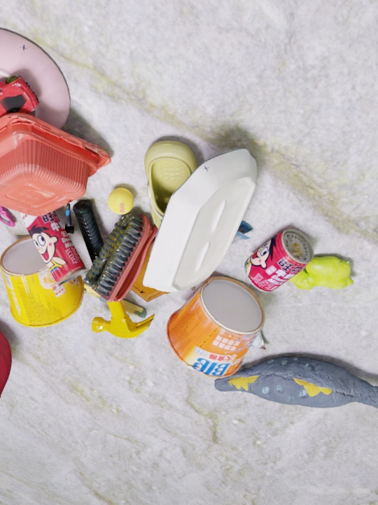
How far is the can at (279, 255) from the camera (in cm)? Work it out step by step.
Edges: (249, 280), (308, 237)
Physical size across the line of sight ≈ 11.2 cm
Apparent size = √((308 − 249)² + (280 − 237)²) = 73 px
Focal length ≈ 640 px
Depth = focal length × physical size / apparent size = 640 × 11.2 / 73 = 98.2 cm
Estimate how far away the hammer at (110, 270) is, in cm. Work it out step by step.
Edges: (130, 210), (127, 337)
Physical size across the line of sight ≈ 21.9 cm
Apparent size = √((130 − 127)² + (337 − 210)²) = 127 px
Depth = focal length × physical size / apparent size = 640 × 21.9 / 127 = 110.4 cm
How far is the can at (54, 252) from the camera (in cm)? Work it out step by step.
Edges: (24, 214), (62, 283)
Physical size across the line of sight ≈ 12.6 cm
Apparent size = √((62 − 24)² + (283 − 214)²) = 79 px
Depth = focal length × physical size / apparent size = 640 × 12.6 / 79 = 102.1 cm
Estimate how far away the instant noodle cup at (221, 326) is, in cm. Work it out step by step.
Edges: (253, 292), (183, 362)
Physical size across the line of sight ≈ 16.8 cm
Apparent size = √((253 − 183)² + (362 − 292)²) = 99 px
Depth = focal length × physical size / apparent size = 640 × 16.8 / 99 = 108.6 cm
